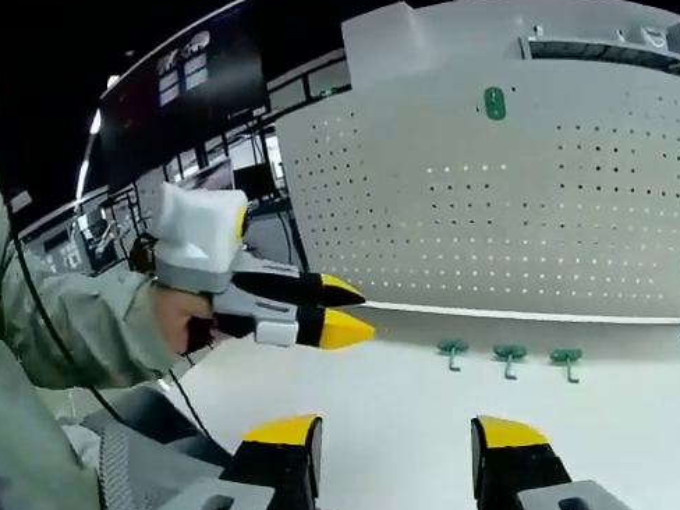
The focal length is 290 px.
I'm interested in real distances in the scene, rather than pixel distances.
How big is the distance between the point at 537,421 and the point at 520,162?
30.7 cm

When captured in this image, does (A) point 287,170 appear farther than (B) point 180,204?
Yes

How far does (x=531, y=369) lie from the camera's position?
0.926 ft

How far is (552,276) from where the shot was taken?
0.331 meters

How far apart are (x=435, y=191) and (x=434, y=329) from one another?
0.206 meters

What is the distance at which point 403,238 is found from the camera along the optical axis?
1.462 feet

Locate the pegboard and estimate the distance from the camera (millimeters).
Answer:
[556,204], 296 millimeters

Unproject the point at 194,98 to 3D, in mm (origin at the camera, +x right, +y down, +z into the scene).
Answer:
(-377, -389, 595)

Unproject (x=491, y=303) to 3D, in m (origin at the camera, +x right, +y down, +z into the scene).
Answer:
(0.228, 0.071, 0.401)

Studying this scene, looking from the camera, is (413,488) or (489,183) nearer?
(413,488)

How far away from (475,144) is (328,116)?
0.757 feet

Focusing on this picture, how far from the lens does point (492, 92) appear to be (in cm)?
29.0

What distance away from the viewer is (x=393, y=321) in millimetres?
471

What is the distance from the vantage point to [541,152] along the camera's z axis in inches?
11.21

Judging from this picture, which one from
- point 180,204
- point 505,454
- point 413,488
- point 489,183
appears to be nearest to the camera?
point 505,454

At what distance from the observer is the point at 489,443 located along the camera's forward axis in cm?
6.8

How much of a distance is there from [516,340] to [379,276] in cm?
24.7

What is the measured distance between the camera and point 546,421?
20.9 centimetres
